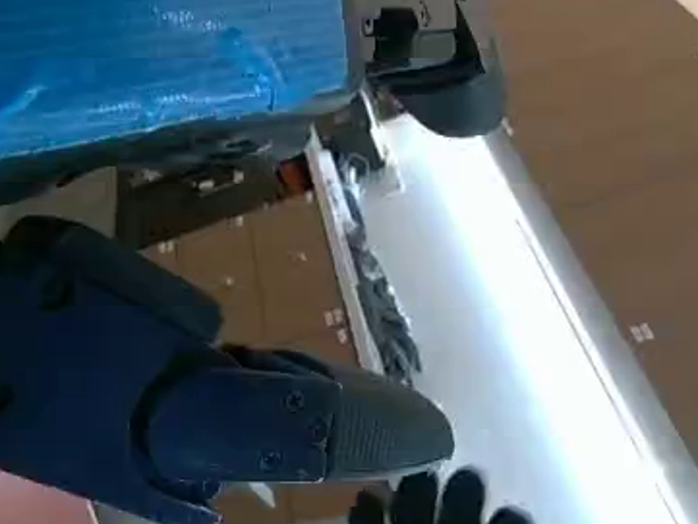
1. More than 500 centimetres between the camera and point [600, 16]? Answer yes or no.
no
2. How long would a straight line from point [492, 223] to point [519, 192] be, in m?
0.319 metres
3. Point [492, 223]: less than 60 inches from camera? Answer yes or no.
no
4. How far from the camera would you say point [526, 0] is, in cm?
301.3 centimetres
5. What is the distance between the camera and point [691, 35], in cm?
259.9 centimetres
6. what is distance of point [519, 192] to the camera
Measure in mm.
2464 millimetres
